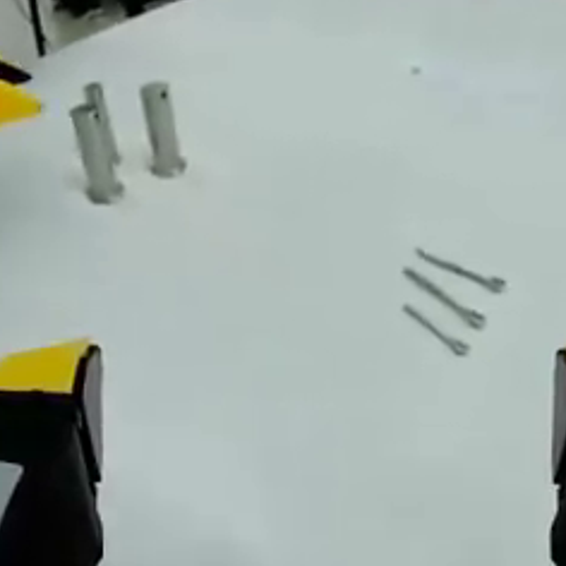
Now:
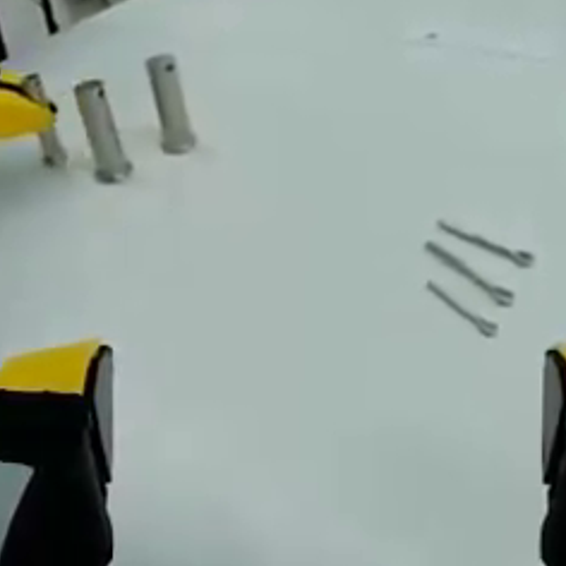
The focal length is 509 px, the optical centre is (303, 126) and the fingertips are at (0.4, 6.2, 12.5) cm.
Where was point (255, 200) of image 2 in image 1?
[241, 223]
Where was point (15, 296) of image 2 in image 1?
[3, 307]
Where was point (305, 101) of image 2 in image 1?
[292, 130]
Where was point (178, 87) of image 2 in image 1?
[170, 113]
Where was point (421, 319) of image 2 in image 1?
[397, 339]
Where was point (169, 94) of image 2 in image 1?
[161, 120]
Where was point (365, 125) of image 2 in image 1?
[349, 155]
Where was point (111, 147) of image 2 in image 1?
[103, 169]
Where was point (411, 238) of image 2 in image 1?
[389, 264]
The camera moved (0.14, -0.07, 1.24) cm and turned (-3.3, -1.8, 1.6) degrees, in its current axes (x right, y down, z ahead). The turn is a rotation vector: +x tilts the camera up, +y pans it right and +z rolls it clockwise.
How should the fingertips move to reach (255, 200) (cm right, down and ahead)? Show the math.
Same point in image 1: (241, 223)
Lens distortion: small
Without the rotation = (241, 223) rotated by (3.3, 1.8, -1.6) degrees = (260, 194)
Disparity in y = 194 - 200 = -6 px, too small to triangulate
Depth by eye ≈ 28.3 cm
Right of the camera = (x - centre x) · depth / focal length = (255 - 303) · 28.3 / 509 = -2.7 cm
Down from the camera = (y - centre y) · depth / focal length = (200 - 126) · 28.3 / 509 = 4.1 cm
From the fingertips = (right, down, depth) - fingertips = (-2.7, 4.1, 28.3) - (0.4, 6.2, 12.5) = (-3.1, -2.1, 15.8) cm
Would closing now pinch that exact spot? no
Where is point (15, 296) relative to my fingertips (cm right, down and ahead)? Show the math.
Same point in image 1: (3, 307)
Lens distortion: too large to triangulate
Depth by eye ≈ 22.4 cm
Right of the camera ≈ -15.0 cm
Down from the camera ≈ 8.8 cm
From the fingertips = (right, down, depth) - fingertips = (-15.0, 8.8, 22.4) - (0.4, 6.2, 12.5) = (-15.4, 2.6, 9.9) cm
Would closing now pinch that exact spot? no
